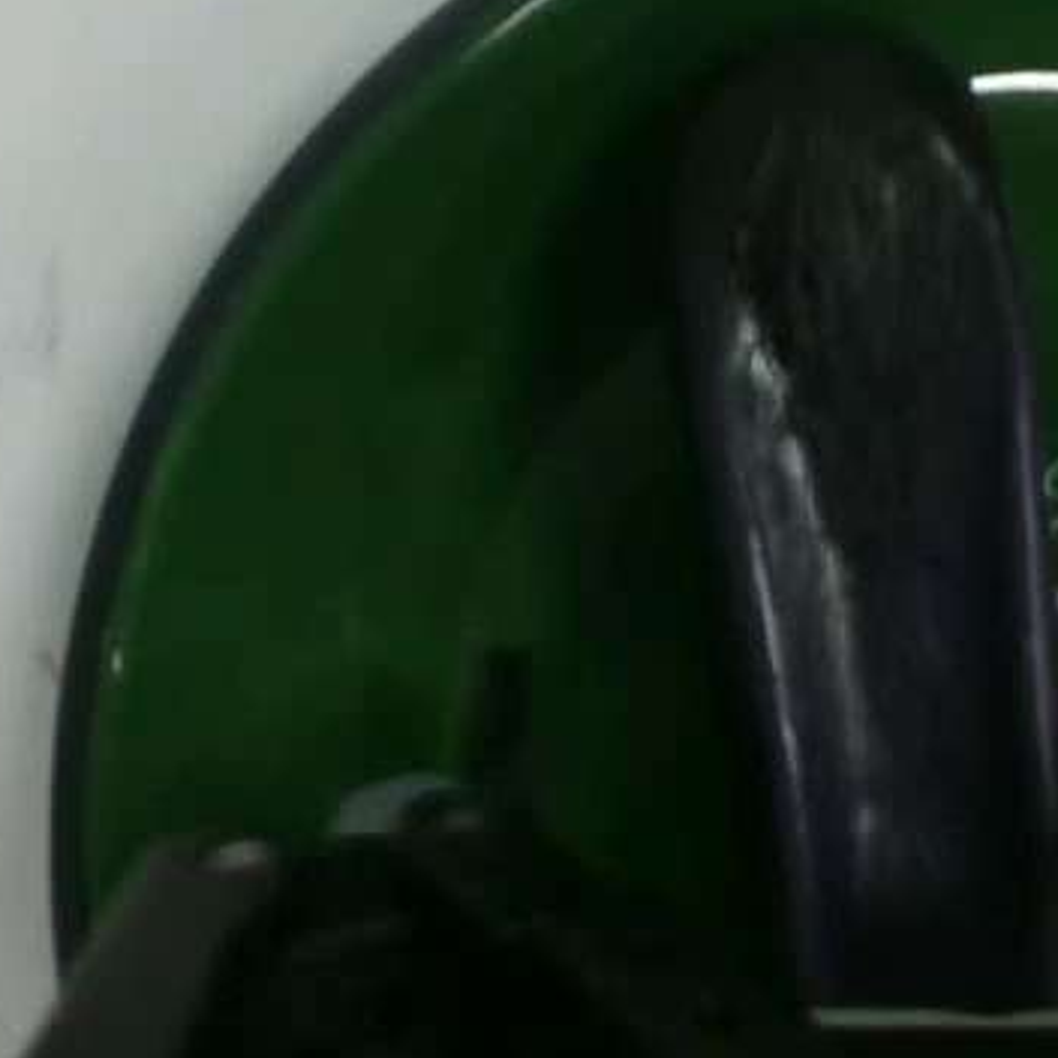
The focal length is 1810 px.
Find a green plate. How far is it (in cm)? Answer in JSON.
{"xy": [326, 458], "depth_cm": 21.8}
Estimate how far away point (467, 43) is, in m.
0.211
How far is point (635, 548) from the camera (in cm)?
22.2
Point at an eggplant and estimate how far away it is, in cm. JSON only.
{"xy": [870, 491], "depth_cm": 19.1}
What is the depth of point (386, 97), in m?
0.213
